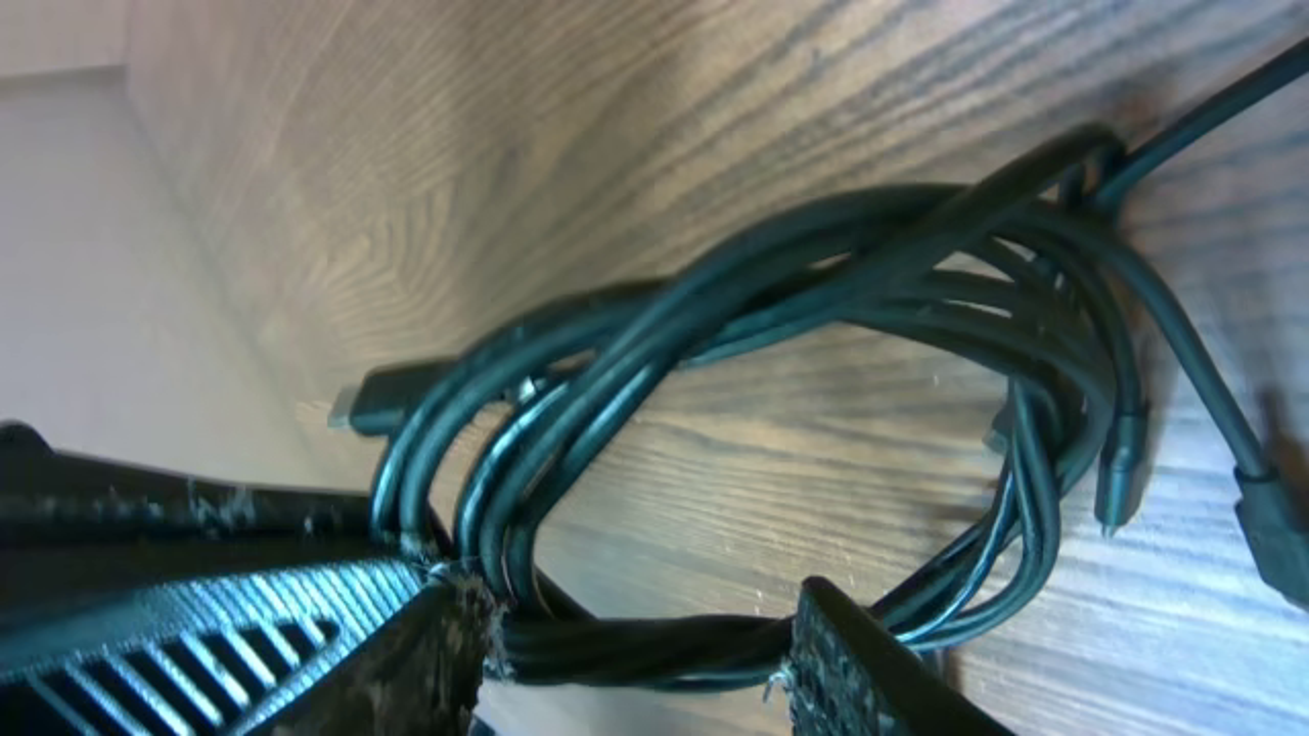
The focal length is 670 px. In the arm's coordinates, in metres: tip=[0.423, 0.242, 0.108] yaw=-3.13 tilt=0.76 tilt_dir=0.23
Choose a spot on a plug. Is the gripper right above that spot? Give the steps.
Plug: at (1271, 508)
Spot straight below the gripper: (962, 319)
Error right in the image: about 0.068 m
Error up in the image: about -0.016 m
Image right, in the arm's axes = (cos(yaw), sin(yaw)) = (cos(-3.13), sin(-3.13)) = (-1.000, -0.012)
Image up, in the arm's axes = (-sin(yaw), cos(yaw)) = (0.012, -1.000)
Move = error right * image right + error up * image up = 0.068 * (-1.000, -0.012) + (-0.016) * (0.012, -1.000) = (-0.068, 0.015) m
New position = tip + move = (0.423, 0.242) + (-0.068, 0.015) = (0.355, 0.257) m
Distance to move = sqrt((-0.068)^2 + 0.015^2) = 0.070 m
Lined up (within 0.02 m)? 0.070 >= 0.02, so no
